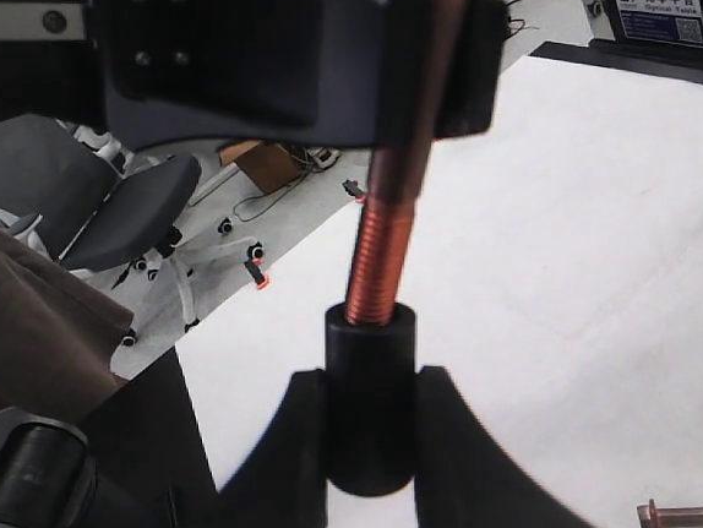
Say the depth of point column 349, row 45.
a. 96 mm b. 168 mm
a. 96 mm
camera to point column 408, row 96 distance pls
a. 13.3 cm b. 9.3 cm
b. 9.3 cm
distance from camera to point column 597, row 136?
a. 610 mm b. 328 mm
a. 610 mm
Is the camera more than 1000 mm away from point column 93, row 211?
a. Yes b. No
a. Yes
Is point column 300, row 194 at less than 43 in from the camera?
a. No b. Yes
a. No
